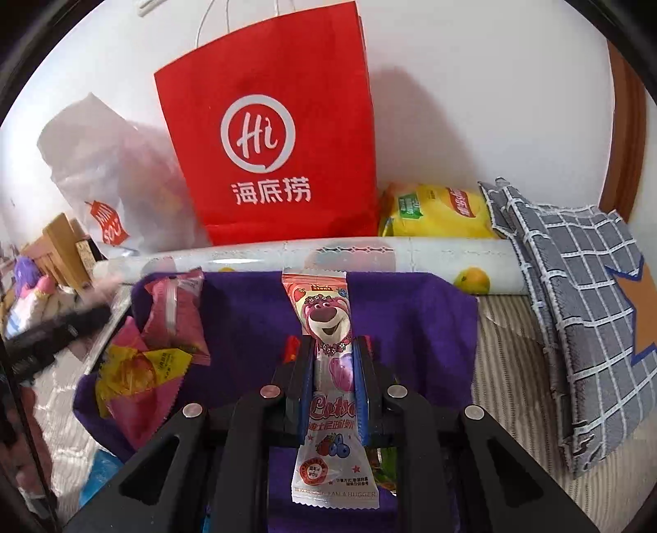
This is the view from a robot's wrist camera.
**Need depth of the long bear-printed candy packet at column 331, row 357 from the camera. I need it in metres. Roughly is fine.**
0.11

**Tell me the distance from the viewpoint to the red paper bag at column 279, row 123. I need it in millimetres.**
198

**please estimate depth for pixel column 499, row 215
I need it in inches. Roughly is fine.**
10

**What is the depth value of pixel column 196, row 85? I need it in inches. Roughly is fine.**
7

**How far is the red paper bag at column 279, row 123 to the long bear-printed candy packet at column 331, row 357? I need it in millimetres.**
205

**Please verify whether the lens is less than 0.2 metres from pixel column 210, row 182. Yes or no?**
No

